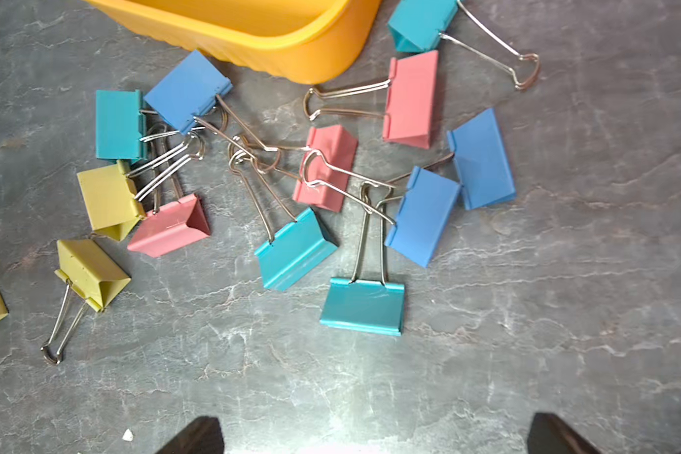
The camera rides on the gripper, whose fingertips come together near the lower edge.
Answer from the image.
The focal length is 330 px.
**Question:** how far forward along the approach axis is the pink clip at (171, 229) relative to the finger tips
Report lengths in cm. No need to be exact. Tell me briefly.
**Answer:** Roughly 16 cm.

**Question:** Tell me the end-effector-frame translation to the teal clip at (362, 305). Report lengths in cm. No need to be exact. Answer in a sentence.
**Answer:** You'd move 1 cm to the left, 4 cm down and 12 cm forward.

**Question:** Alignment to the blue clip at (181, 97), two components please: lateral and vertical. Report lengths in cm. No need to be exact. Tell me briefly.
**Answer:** Adjust 14 cm to the left and 7 cm up.

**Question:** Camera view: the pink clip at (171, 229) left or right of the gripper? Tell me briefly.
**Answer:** The pink clip at (171, 229)? left.

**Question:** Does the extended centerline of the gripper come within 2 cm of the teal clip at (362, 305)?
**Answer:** nope

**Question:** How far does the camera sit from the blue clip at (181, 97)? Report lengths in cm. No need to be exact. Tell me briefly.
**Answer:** The blue clip at (181, 97) sits about 25 cm away.

